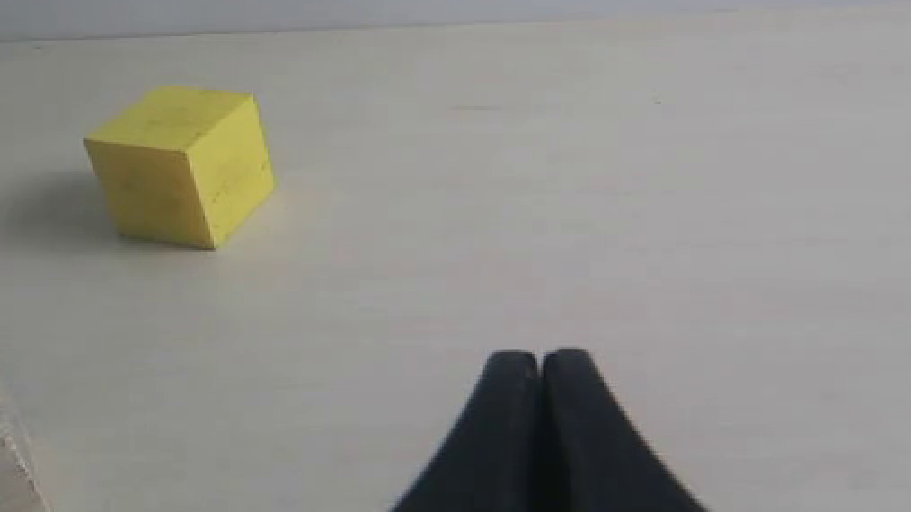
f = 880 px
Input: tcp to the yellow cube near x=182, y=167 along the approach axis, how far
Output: 31.3 cm
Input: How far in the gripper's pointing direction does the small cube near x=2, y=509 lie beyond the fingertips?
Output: 15.1 cm
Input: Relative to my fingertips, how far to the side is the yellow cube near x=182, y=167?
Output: left: 16.9 cm
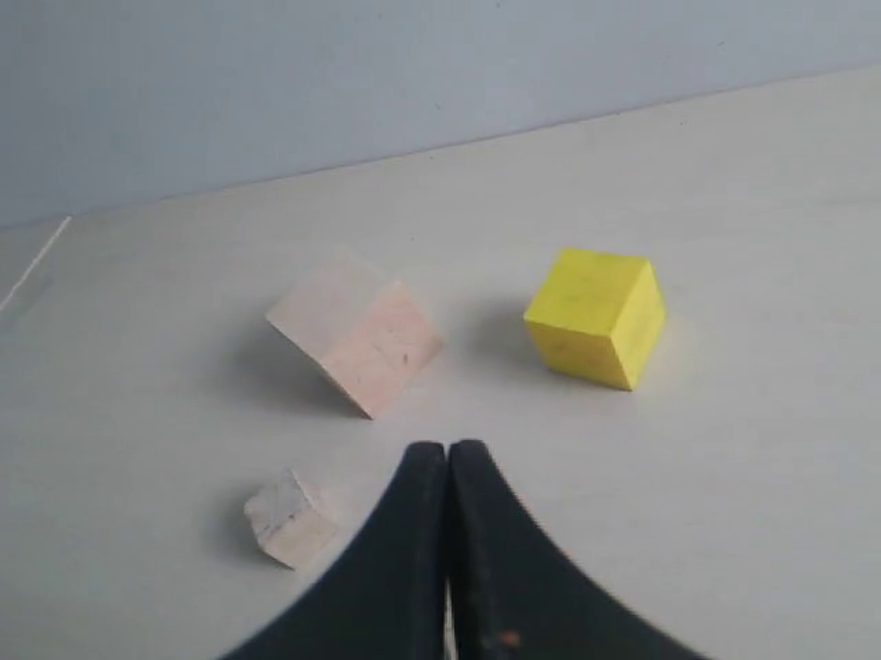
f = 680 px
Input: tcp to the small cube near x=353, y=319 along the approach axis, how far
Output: 32.8 cm
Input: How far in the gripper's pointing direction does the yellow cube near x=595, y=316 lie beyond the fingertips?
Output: 27.5 cm
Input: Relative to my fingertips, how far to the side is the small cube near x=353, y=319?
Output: left: 5.6 cm
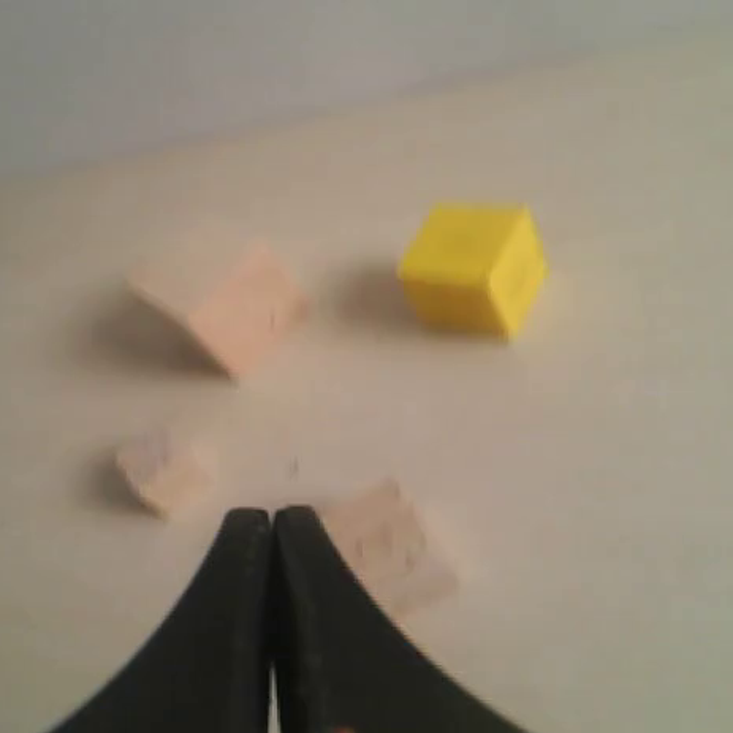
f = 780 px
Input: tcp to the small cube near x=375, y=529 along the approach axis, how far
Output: 23.1 cm
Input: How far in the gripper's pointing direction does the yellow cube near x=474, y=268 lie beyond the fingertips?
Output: 34.8 cm
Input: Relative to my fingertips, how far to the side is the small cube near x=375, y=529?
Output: right: 5.7 cm
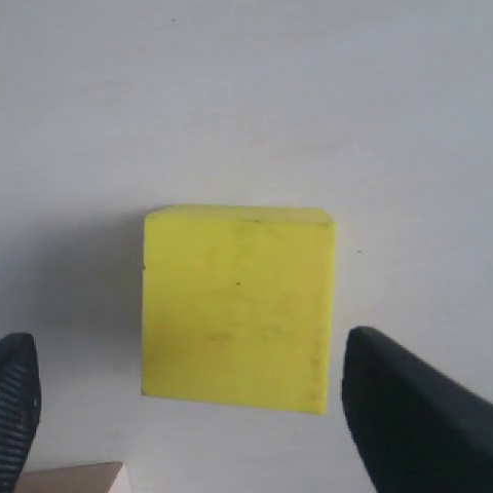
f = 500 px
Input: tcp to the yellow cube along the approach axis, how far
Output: 4.2 cm
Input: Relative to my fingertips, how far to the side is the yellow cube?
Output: right: 1.6 cm
